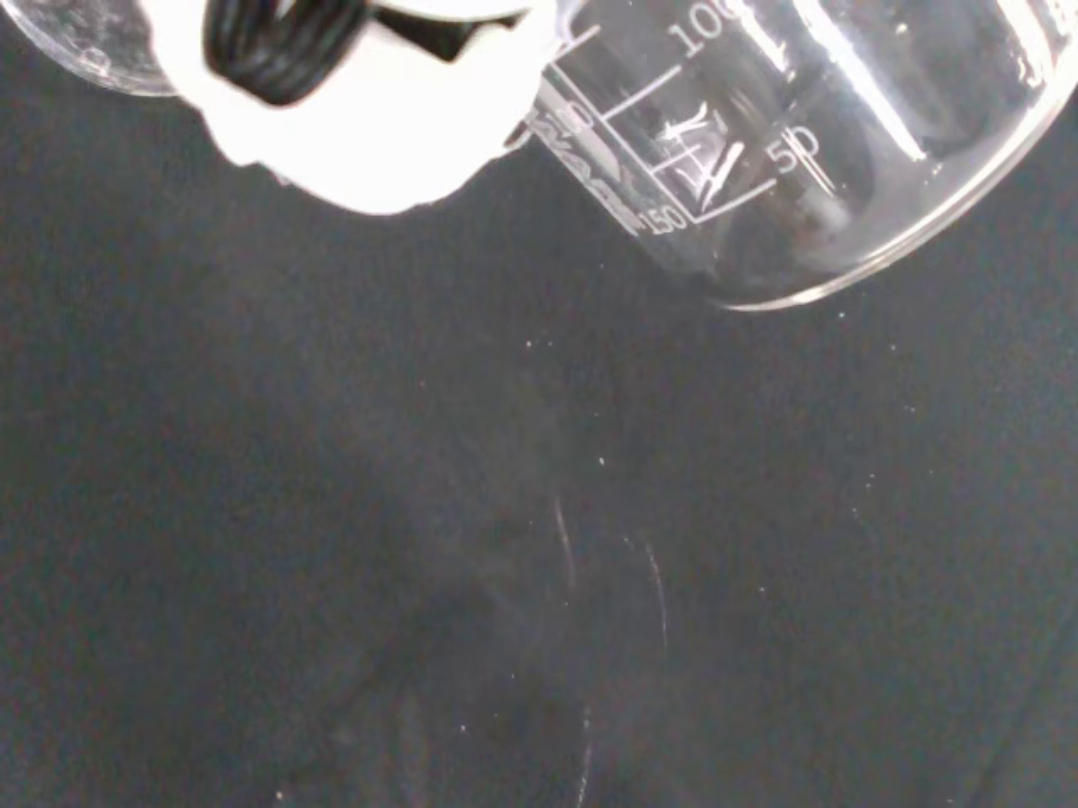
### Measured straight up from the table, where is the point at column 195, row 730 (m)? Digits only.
0.000

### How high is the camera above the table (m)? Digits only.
0.245

